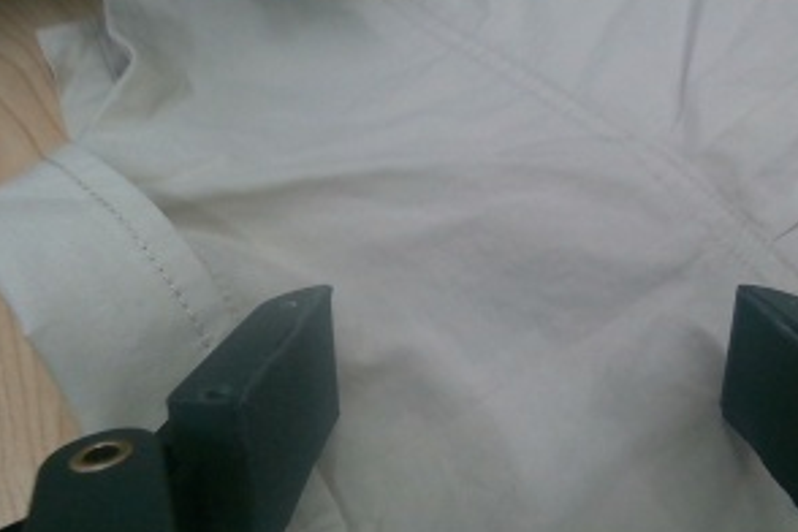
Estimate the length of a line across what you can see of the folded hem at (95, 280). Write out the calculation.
Physical size ≈ 2.4 cm
Edge pixels: (34, 341), (162, 216)
Size in pixels = √((162 - 34)² + (341 - 216)²) = 179 px
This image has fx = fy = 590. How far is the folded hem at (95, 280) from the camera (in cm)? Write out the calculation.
Distance = focal length · physical size / size in pixels = 590 · 2.4 / 179 = 7.9 cm
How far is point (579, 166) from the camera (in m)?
0.14
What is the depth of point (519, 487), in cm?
10.4
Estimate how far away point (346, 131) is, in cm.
14.9
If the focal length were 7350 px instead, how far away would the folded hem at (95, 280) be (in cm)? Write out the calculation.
Distance = focal length · physical size / size in pixels = 7350 · 2.4 / 179 = 98.5 cm
